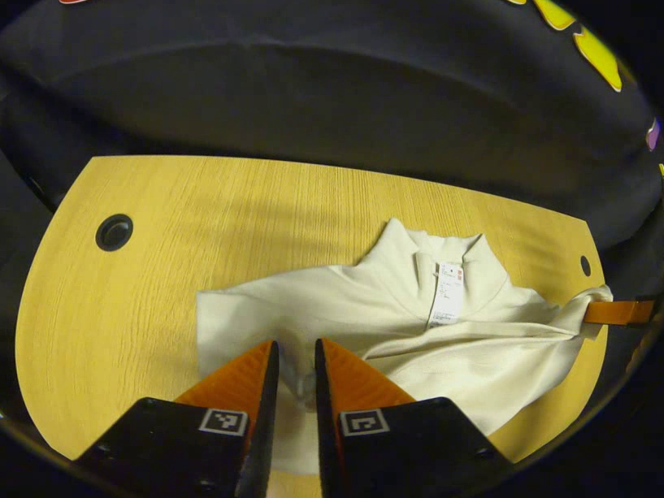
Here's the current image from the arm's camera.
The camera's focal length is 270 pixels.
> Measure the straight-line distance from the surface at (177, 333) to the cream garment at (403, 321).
Just about 21.7 centimetres.
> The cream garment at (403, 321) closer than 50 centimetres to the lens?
yes
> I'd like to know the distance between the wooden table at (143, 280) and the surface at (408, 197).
The distance is about 33.7 centimetres.
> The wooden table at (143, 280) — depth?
The depth is 20.9 centimetres.
